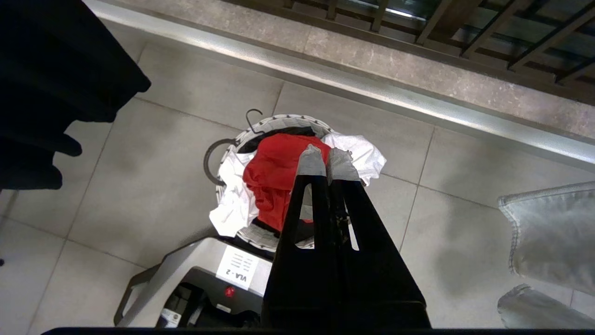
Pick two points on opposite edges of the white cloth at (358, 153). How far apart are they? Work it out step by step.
Physical size: about 15.2 cm
Edges: (337, 132), (379, 174)
Apparent size = sqrt((379 - 337)^2 + (174 - 132)^2) = 59 px
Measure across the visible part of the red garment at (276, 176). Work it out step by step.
Physical size: about 20.9 cm
Edges: (257, 206), (304, 136)
Apparent size = sqrt((304 - 257)^2 + (206 - 136)^2) = 84 px
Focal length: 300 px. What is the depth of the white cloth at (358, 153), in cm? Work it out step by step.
Depth = focal length * physical size / apparent size = 300 * 15.2 / 59 = 77.3 cm
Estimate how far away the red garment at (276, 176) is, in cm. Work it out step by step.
Depth = focal length * physical size / apparent size = 300 * 20.9 / 84 = 74.6 cm
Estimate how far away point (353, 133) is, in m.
1.129
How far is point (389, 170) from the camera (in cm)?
111.3
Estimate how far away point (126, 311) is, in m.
0.861
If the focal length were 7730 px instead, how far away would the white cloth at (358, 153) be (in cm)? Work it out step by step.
Depth = focal length * physical size / apparent size = 7730 * 15.2 / 59 = 1991.5 cm
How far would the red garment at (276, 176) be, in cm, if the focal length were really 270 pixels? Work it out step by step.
Depth = focal length * physical size / apparent size = 270 * 20.9 / 84 = 67.2 cm
